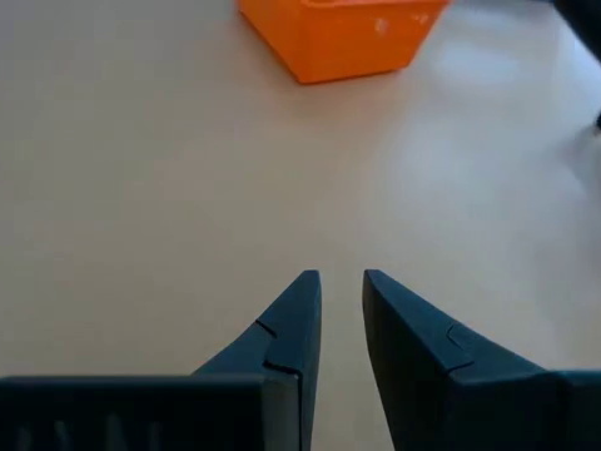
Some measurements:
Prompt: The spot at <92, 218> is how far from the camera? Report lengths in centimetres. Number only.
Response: 18.3

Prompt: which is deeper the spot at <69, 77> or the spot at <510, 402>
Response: spot at <69, 77>

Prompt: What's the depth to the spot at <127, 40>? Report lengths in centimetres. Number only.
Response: 28.7

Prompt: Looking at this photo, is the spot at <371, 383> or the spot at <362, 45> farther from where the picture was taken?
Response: spot at <362, 45>

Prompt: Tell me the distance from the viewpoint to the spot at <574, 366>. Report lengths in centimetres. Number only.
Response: 15.7

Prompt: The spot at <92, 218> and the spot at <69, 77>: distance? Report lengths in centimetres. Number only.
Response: 11.9

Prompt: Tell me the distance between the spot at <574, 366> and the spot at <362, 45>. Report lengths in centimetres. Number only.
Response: 20.5

